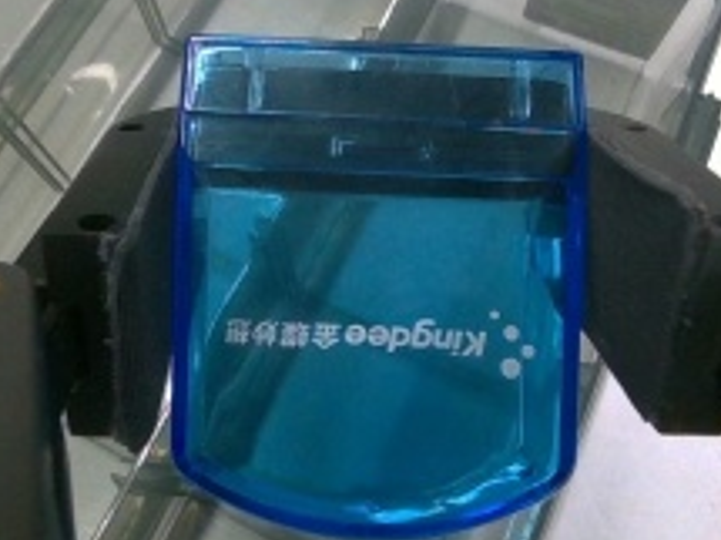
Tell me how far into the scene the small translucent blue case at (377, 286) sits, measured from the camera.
3.7 inches

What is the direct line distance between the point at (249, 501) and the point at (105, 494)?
3.3 inches

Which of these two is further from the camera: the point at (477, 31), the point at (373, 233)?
the point at (477, 31)

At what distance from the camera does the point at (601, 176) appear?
3.8 inches

